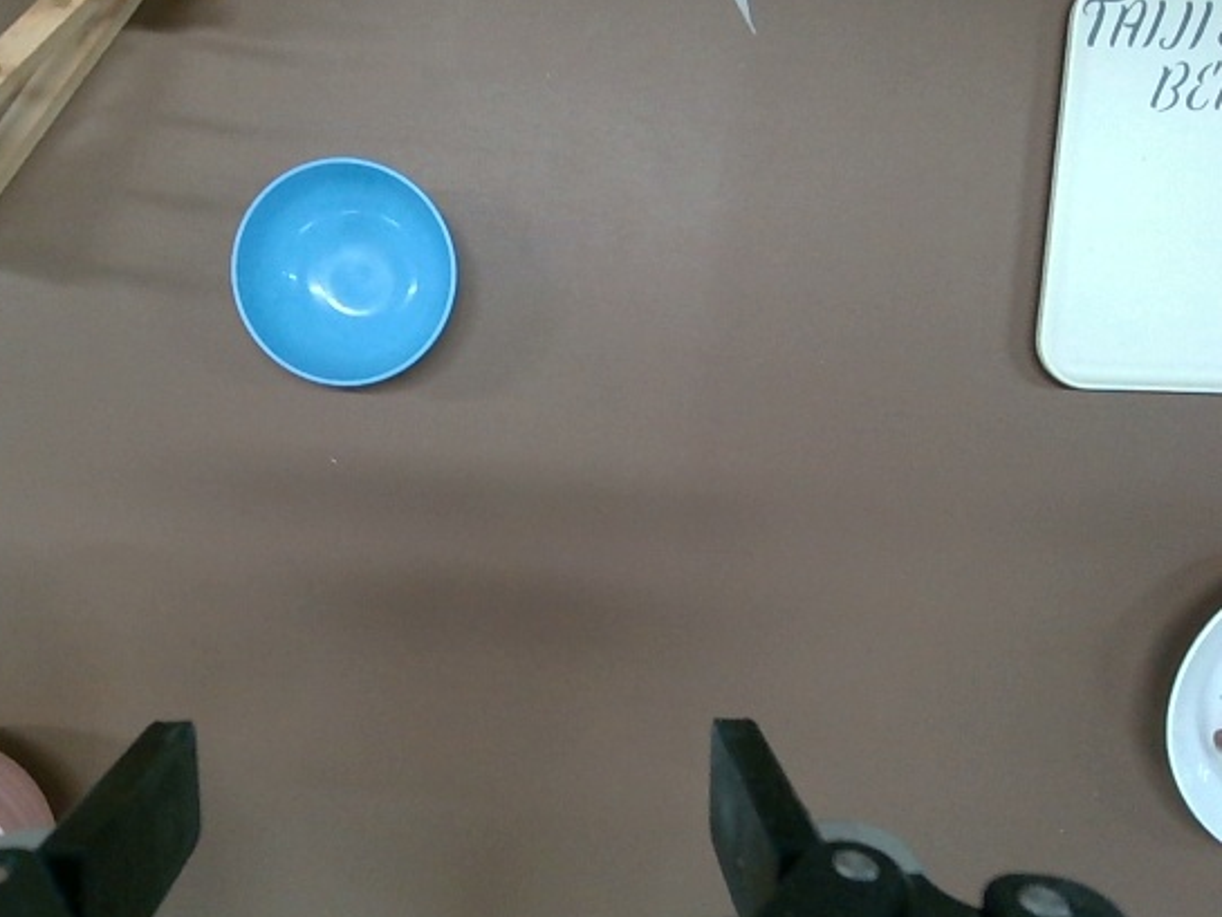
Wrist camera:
Any idea how wide the blue bowl is? Roughly is fine. Don't use digits.
Answer: Thirteen centimetres
Estimate the distance between the camera and the white plate at [1128, 315]. Roughly is fine. Don't use digits.
Answer: Fifty-six centimetres
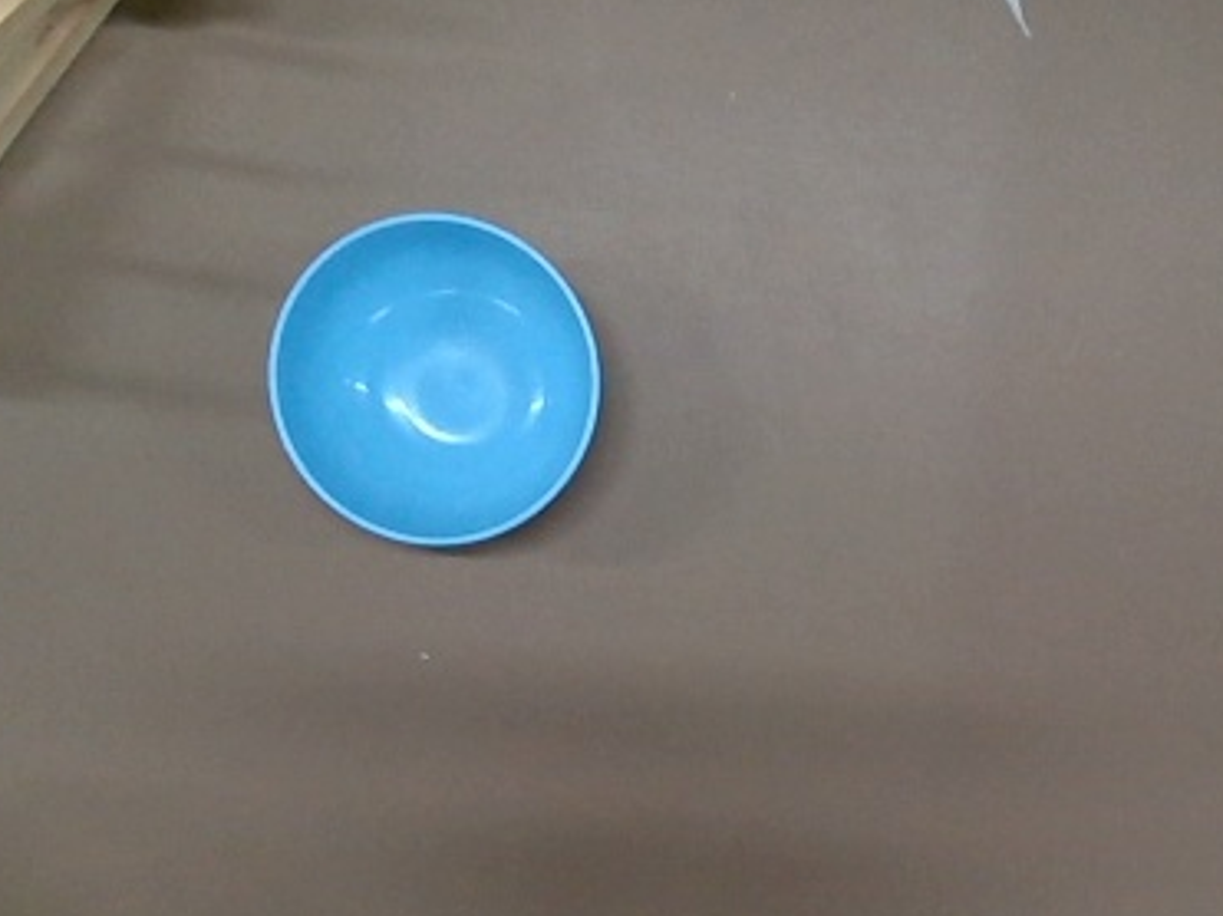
Estimate the distance between the camera and the blue bowl. Roughly is fine. Don't use digits.
Answer: Fifty-six centimetres
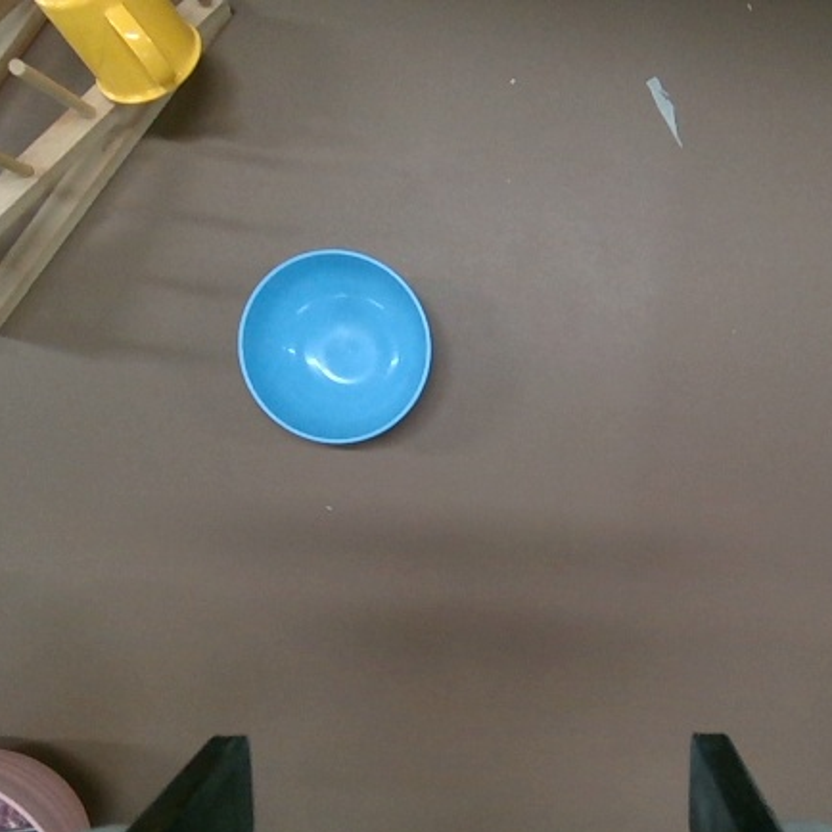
Estimate the distance between the camera and the blue bowl. Roughly is fine. Don't use digits.
Answer: Fifty-five centimetres
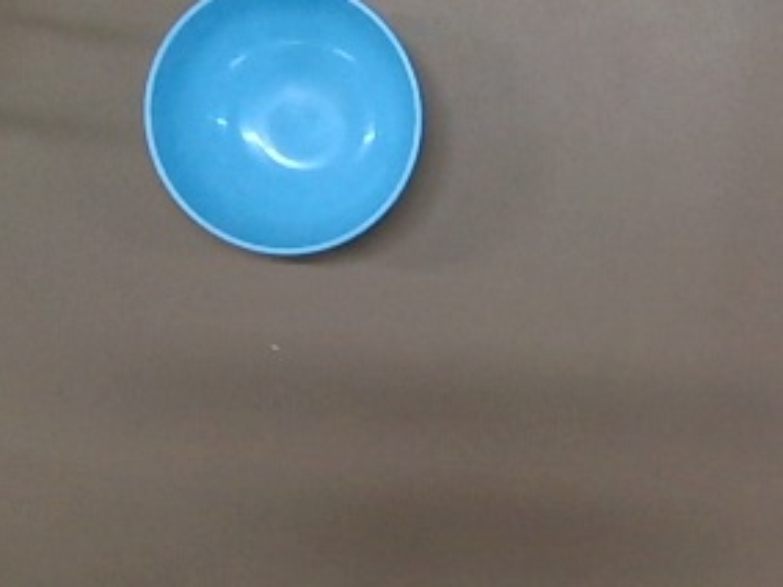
Estimate the distance between the camera and the blue bowl. Roughly is fine. Don't use digits.
Answer: Fifty-five centimetres
